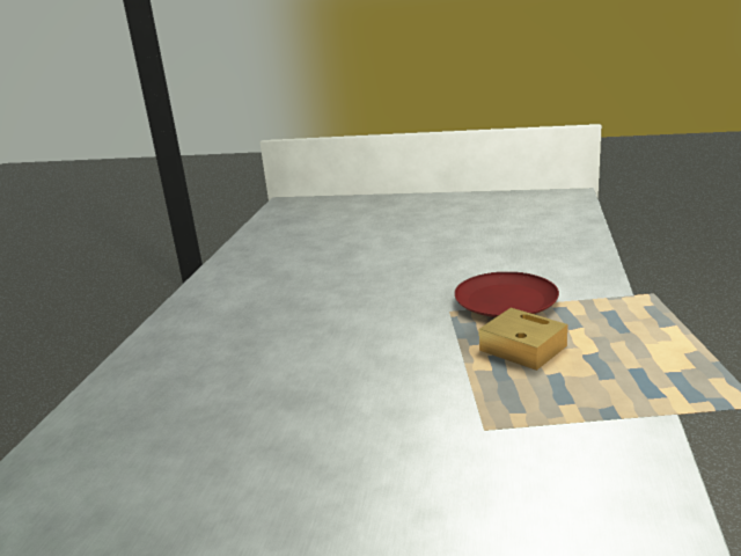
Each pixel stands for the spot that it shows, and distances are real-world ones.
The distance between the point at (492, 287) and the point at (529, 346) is 26 cm.
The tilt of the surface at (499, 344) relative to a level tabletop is 90 degrees.
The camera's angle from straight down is 67 degrees.
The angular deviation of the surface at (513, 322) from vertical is 90 degrees.
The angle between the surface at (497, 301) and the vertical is 90 degrees.
